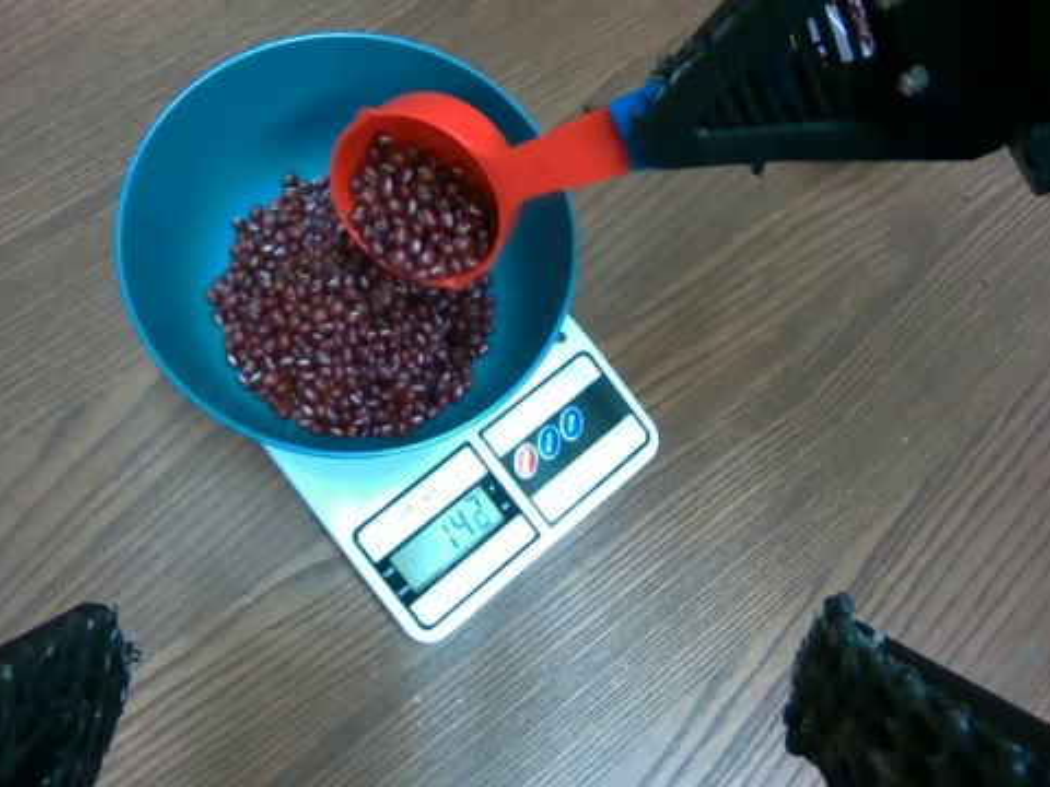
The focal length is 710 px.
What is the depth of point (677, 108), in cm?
18.1
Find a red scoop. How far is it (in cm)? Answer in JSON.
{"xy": [574, 156], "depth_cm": 20.4}
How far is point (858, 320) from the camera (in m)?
0.393
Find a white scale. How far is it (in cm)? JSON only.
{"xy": [449, 512], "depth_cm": 32.2}
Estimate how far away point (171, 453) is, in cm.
33.2
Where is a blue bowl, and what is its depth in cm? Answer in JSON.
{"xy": [254, 121], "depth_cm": 29.4}
